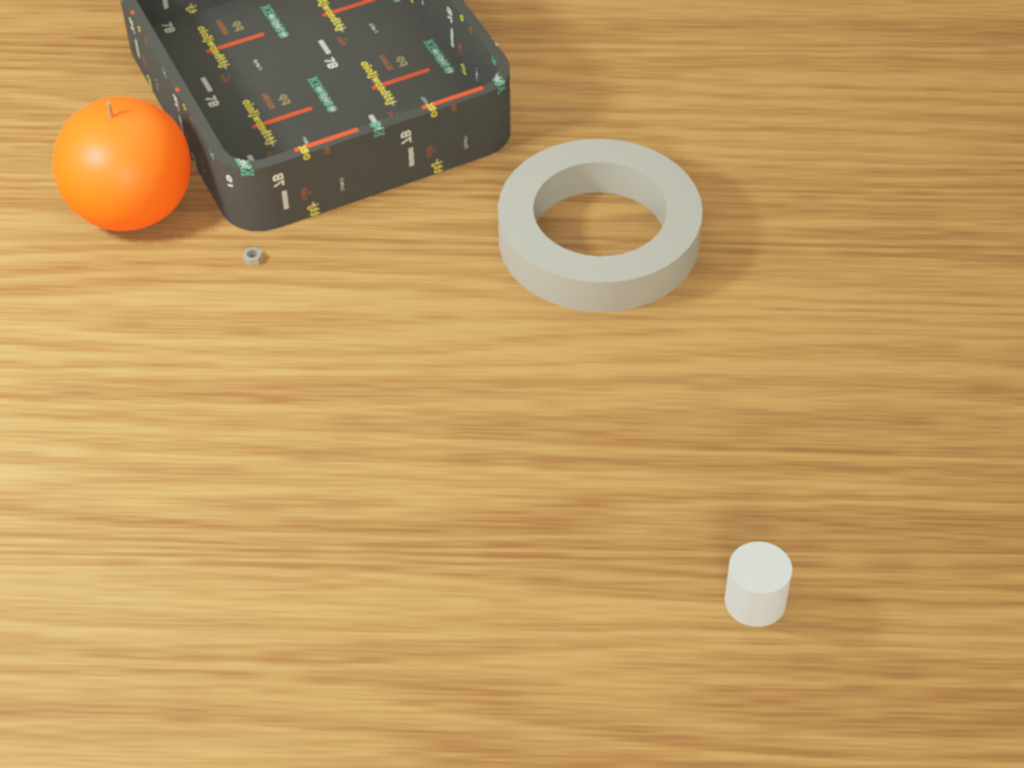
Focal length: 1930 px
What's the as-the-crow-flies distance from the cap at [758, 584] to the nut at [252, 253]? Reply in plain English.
Going straight from the cap at [758, 584] to the nut at [252, 253] covers 36.5 cm.
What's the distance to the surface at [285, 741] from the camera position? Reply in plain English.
The surface at [285, 741] appears at a camera distance of 89.9 cm.
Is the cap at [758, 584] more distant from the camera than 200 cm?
No
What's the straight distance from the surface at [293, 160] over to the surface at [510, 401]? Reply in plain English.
The Euclidean distance from the surface at [293, 160] to the surface at [510, 401] measures 19.0 cm.
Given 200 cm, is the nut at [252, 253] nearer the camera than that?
Yes
